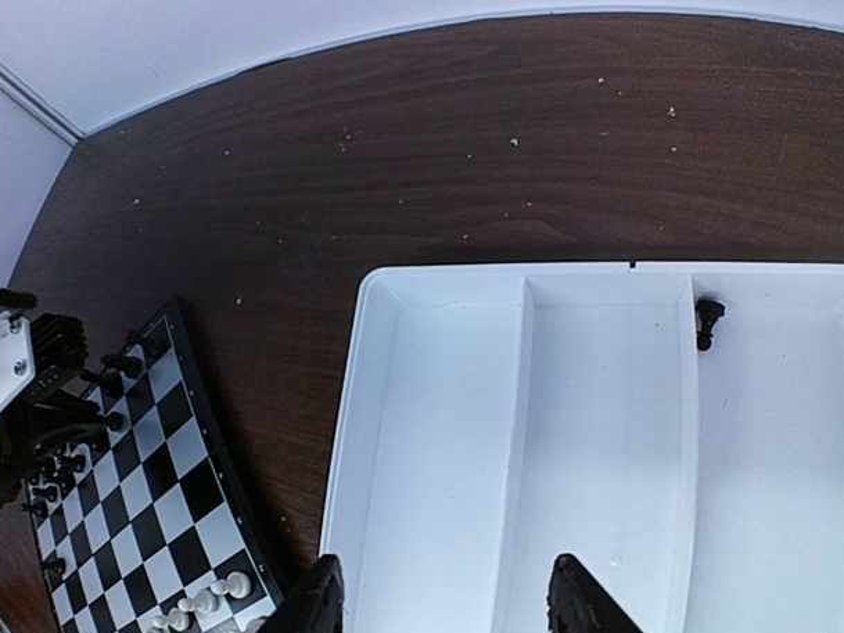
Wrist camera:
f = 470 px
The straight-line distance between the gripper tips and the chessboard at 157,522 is 266 mm.
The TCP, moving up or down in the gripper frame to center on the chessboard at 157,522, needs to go 137 mm down.
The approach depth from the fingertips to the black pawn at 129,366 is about 206 mm.
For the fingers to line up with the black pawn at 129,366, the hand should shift 239 mm to the left.
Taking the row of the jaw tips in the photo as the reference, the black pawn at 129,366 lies above it.
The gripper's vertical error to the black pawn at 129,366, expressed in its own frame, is 62 mm down.
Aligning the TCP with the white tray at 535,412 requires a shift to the right.
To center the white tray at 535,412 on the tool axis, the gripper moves 46 mm to the right and 42 mm down.
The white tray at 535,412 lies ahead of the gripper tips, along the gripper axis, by 130 mm.
